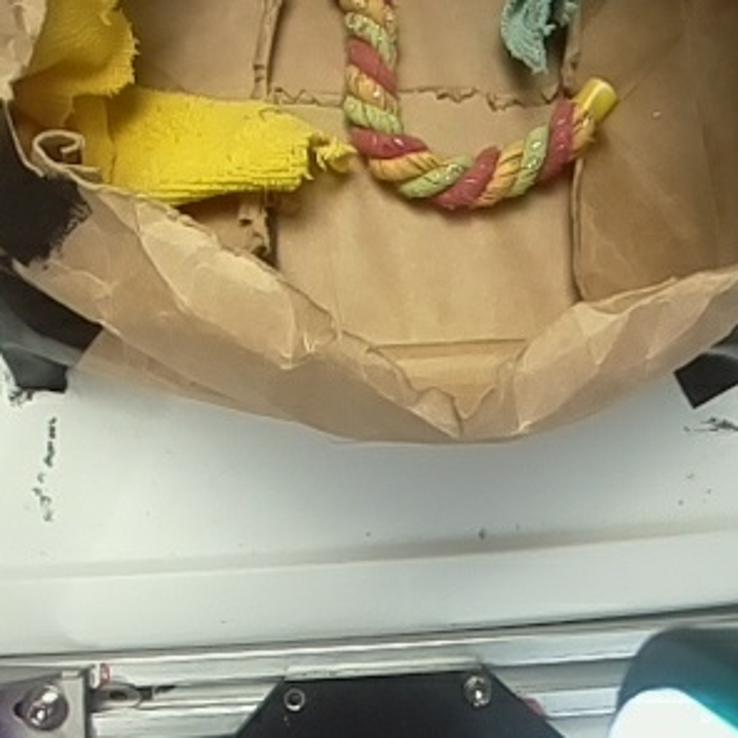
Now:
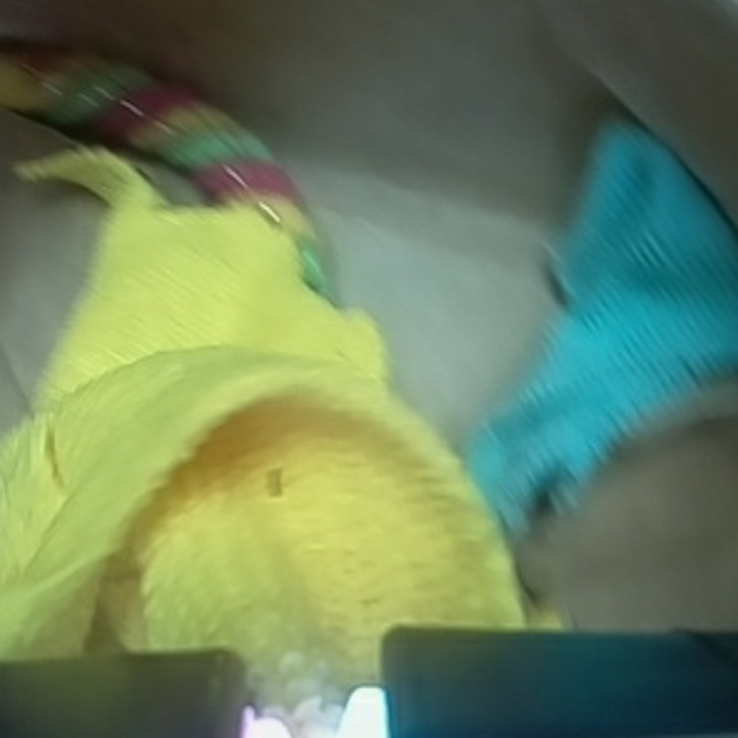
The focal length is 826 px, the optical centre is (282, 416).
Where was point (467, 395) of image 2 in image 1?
[482, 13]
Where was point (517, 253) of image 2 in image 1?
out of view
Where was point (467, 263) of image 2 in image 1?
out of view
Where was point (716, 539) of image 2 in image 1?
[672, 37]
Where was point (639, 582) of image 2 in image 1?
[637, 78]
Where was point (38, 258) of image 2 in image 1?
[189, 32]
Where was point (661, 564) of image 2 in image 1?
[646, 63]
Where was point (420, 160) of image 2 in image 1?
out of view
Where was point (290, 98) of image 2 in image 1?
out of view
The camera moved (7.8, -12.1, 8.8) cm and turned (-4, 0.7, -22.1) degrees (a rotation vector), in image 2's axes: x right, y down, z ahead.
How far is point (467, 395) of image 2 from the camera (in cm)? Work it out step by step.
Match in image 1: (482, 13)
Lens distortion: too large to triangulate
Estimated depth ≈ 19.2 cm
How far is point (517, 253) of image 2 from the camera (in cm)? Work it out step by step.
Match in image 1: out of view, so can't triangulate
Estimated depth ≈ 19.5 cm
